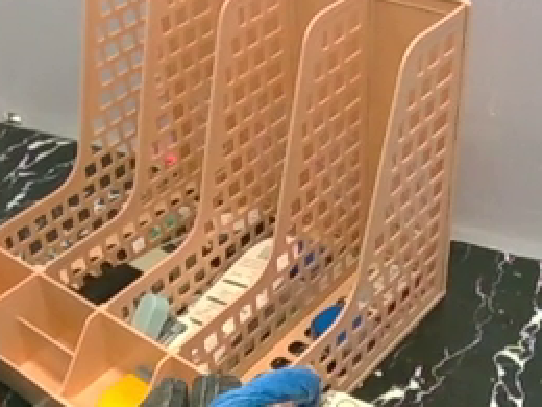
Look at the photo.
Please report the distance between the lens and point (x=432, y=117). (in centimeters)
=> about 60.9 centimetres
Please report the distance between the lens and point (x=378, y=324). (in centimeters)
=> about 66.0 centimetres
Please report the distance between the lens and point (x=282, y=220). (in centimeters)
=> about 63.9 centimetres
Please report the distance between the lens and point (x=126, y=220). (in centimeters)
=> about 73.2 centimetres
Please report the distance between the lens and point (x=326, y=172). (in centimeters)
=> about 66.7 centimetres
